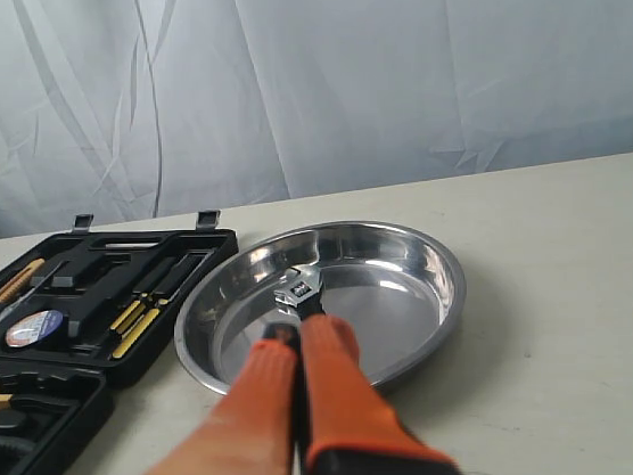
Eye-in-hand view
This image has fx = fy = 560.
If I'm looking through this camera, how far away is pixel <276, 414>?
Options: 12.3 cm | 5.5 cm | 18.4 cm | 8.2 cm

8.2 cm

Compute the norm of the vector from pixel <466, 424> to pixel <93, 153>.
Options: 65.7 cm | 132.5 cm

65.7 cm

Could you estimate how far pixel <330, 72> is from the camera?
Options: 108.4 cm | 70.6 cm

70.6 cm

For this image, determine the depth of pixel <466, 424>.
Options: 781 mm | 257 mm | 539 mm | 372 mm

372 mm

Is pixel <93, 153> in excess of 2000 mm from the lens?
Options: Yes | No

No

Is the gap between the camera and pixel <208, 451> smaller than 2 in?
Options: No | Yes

No

